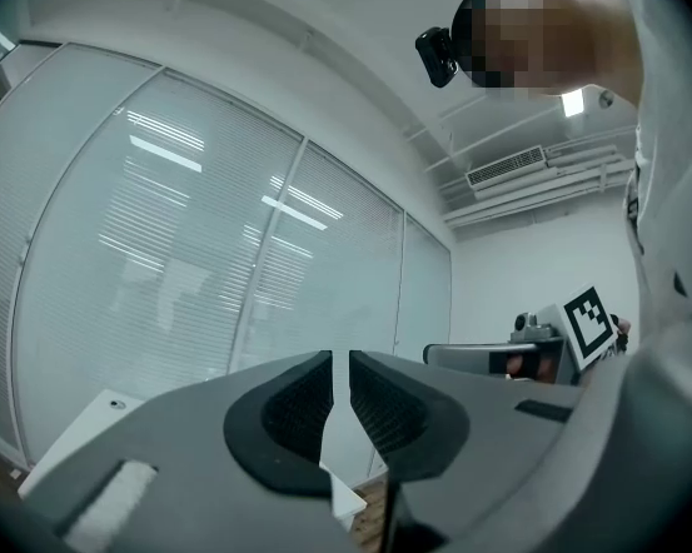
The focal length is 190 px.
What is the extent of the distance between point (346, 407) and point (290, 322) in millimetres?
675

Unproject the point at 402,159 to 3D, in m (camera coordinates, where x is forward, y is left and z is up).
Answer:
(1.794, -0.626, 1.259)

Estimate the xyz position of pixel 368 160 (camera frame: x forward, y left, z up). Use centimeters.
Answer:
(142.4, -20.0, 97.5)

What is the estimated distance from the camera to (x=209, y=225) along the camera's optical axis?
711 mm

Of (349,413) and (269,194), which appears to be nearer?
(269,194)

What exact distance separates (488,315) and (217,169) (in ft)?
8.92

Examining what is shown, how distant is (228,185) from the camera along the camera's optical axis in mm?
768

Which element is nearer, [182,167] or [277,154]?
[182,167]

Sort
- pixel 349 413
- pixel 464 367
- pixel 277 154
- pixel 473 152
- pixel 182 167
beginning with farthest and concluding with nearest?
1. pixel 473 152
2. pixel 349 413
3. pixel 277 154
4. pixel 182 167
5. pixel 464 367

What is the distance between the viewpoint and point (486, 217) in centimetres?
196.9

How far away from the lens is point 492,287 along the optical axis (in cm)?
195.3

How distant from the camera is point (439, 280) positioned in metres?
2.00

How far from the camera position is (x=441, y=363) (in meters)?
0.16

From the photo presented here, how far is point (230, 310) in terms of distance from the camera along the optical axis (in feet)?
2.47

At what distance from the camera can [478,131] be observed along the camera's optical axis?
1550 millimetres

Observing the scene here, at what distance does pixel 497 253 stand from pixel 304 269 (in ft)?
7.78

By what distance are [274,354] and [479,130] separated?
2819mm

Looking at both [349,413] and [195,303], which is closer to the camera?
[195,303]

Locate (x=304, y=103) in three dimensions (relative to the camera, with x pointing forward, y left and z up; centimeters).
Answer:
(105.6, 29.3, 128.3)

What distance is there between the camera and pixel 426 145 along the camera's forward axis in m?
2.01

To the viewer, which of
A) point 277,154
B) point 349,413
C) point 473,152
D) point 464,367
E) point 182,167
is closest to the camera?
point 464,367

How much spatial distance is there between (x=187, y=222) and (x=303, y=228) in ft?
1.93

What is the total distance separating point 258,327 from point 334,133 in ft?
4.70
